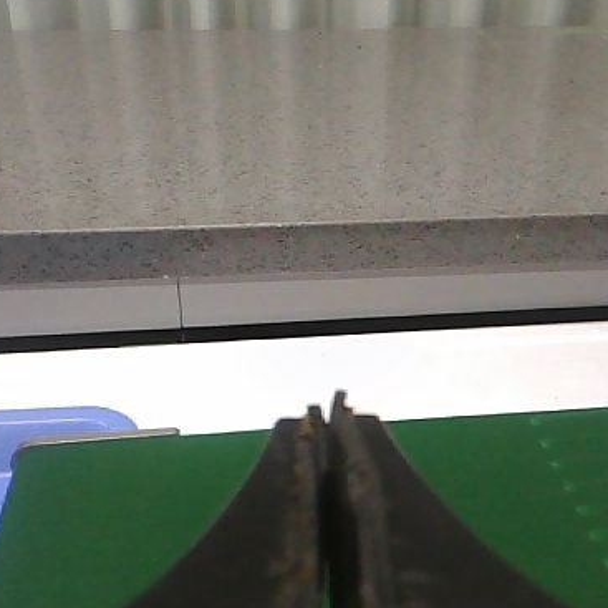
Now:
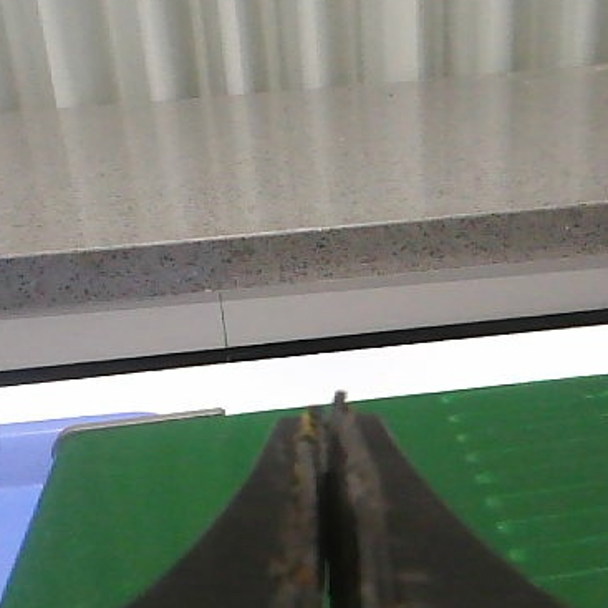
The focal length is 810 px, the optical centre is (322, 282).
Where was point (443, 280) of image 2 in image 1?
[395, 277]
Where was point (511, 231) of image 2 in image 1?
[464, 236]
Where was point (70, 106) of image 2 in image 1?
[26, 29]
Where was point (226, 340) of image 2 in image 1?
[182, 320]
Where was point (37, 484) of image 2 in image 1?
out of view
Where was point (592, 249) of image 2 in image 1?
[539, 257]
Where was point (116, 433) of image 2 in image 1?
[74, 452]
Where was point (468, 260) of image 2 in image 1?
[420, 261]
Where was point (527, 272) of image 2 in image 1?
[476, 273]
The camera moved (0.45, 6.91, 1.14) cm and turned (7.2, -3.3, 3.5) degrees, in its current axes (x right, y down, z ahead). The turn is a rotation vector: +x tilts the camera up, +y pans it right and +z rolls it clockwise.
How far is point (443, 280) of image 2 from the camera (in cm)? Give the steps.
In image 1: (395, 277)
Lens distortion: small
Without the rotation = (395, 277) rotated by (-7.2, 3.3, -3.5) degrees = (446, 374)
Disparity in y = 374 - 280 = 94 px
Pixels from centre = 374 - 282 = 92 px
Depth = (focal length * move down - pixels from centre * move ahead) / disparity = (810 * 6.91 - 92 * 1.14) / 94 = (5597.1 - 104.88) / 94 = 5492.22 / 94 = 58.4 cm
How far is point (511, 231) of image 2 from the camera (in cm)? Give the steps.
In image 1: (464, 236)
Lens distortion: small
Without the rotation = (464, 236) rotated by (-7.2, 3.3, -3.5) degrees = (513, 328)
Disparity in y = 328 - 231 = 97 px
Pixels from centre = 328 - 282 = 46 px
Depth = (focal length * move down - pixels from centre * move ahead) / disparity = (810 * 6.91 - 46 * 1.14) / 97 = (5597.1 - 52.44) / 97 = 5544.66 / 97 = 57.2 cm
